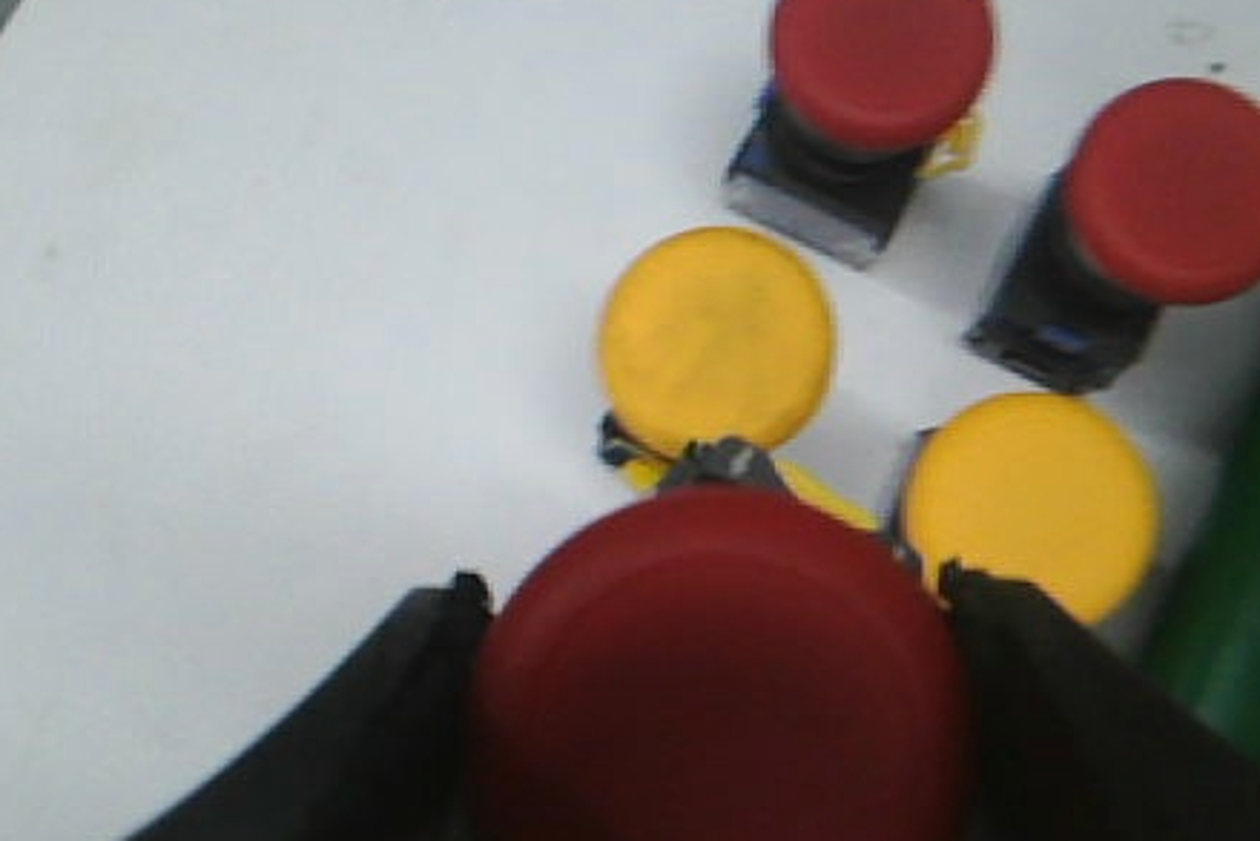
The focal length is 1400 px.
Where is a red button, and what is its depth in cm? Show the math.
Position in the image: (721, 719)
Edges: (475, 750), (968, 750)
Span in the image = 968 - 475 = 493 px
Physical span: about 3.8 cm
Distance = focal length * physical span / span in the image = 1400 * 3.8 / 493 = 10.8 cm
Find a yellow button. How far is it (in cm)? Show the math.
Position in the image: (1034, 489)
Edges: (912, 472), (1158, 527)
Span in the image = sqrt((1158 - 912)^2 + (527 - 472)^2) = 252 px
Physical span: about 3.8 cm
Distance = focal length * physical span / span in the image = 1400 * 3.8 / 252 = 21.1 cm
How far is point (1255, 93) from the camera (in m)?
0.313
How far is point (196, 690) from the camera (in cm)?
27.8
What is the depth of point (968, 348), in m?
0.299
